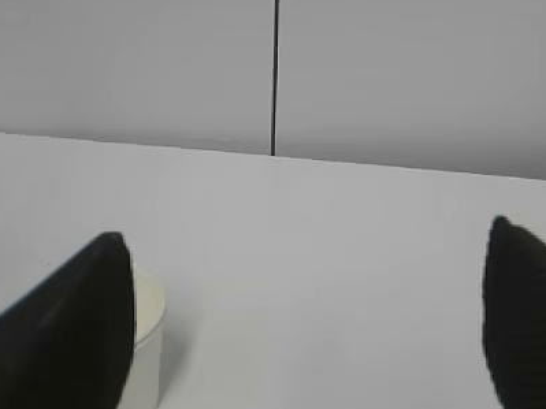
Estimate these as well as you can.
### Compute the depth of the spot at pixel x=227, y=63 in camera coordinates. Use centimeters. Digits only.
70.6

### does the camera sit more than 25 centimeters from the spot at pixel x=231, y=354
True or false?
true

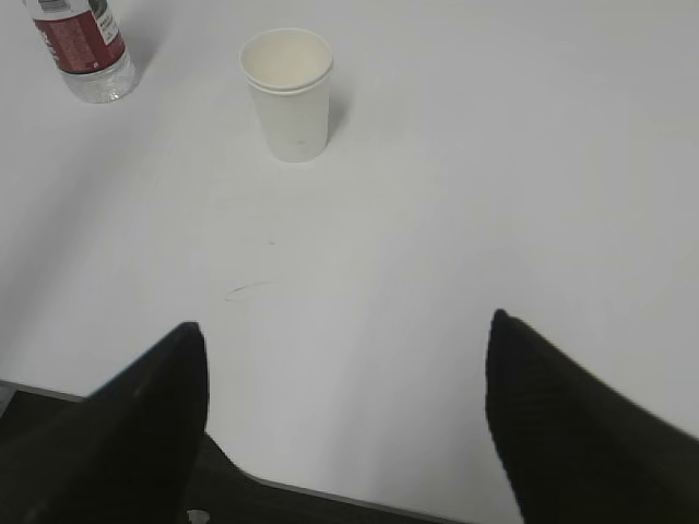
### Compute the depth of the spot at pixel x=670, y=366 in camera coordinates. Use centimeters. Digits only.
34.7

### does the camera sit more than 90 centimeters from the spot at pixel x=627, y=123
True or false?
false

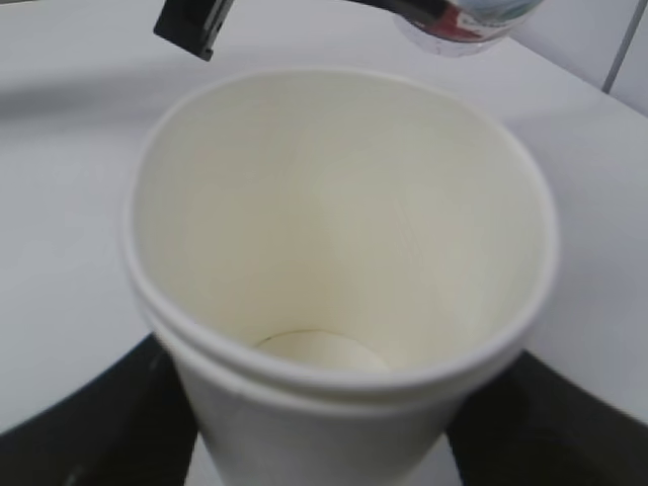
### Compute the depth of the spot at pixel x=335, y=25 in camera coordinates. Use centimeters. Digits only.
53.8

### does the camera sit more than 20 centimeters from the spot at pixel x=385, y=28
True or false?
true

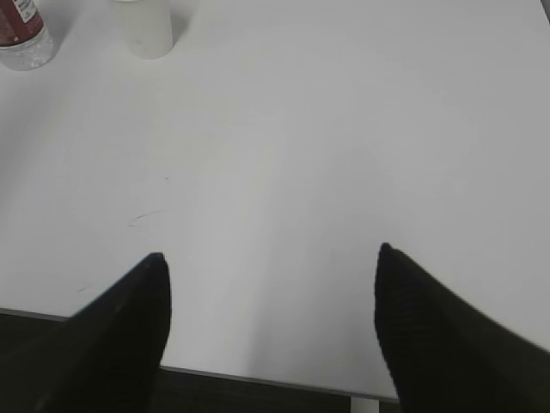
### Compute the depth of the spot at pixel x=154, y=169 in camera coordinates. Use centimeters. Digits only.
40.9

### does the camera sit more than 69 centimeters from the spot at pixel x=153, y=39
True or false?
false

